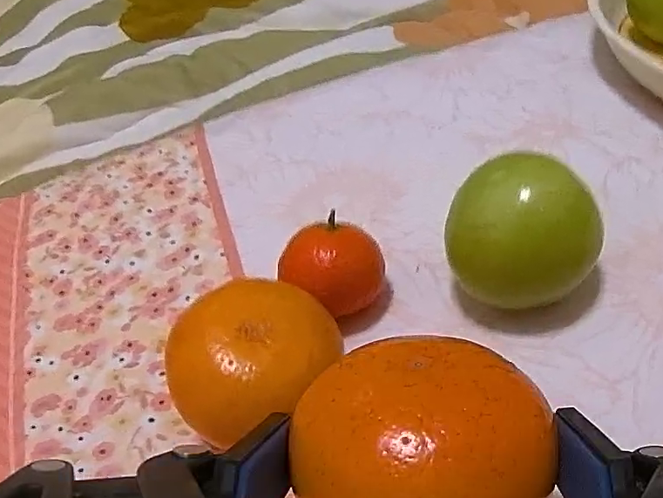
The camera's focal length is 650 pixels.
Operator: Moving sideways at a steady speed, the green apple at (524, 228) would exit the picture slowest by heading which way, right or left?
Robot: left
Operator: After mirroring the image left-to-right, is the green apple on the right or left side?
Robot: left
